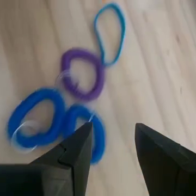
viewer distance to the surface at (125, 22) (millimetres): 213
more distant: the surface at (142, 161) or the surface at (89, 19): surface at (89, 19)
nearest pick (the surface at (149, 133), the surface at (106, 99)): surface at (149, 133)
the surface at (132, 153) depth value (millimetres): 189
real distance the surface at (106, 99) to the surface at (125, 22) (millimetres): 99
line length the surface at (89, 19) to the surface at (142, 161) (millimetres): 163
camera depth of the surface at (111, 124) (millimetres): 186
